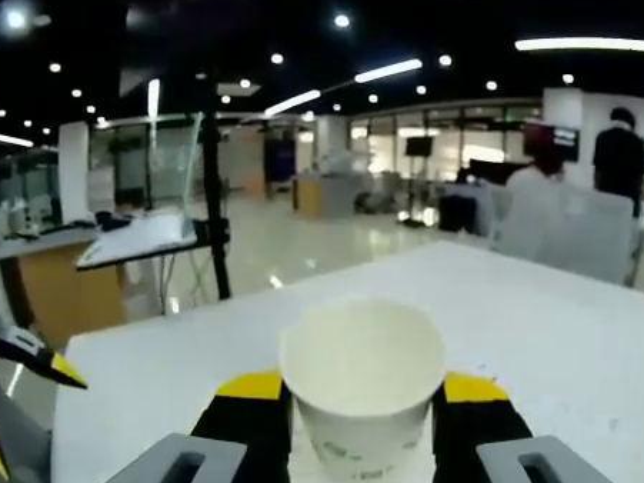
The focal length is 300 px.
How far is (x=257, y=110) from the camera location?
5.74 m

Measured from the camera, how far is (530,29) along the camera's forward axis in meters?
2.25

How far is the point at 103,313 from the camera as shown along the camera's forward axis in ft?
5.25

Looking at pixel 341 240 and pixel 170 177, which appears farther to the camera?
pixel 170 177

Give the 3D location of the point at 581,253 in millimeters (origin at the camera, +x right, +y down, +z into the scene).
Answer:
(791, 40, 677)

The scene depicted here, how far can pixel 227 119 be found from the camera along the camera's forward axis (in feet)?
19.24

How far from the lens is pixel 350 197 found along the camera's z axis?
5693 mm

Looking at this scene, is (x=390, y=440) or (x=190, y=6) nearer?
(x=390, y=440)

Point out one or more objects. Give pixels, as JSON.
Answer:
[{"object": "white paper cup", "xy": [361, 385]}]

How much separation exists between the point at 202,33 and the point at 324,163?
5.38 meters

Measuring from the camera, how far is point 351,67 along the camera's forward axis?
4507mm

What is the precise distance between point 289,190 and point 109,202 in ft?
14.44

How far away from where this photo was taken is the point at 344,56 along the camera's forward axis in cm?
406.1

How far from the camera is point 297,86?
549.1 cm

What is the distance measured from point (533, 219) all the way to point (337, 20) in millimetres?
2795

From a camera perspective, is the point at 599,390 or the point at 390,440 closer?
the point at 390,440

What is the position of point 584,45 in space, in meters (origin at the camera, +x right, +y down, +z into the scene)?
(2.565, -2.029, 1.664)

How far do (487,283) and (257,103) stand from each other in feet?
19.91
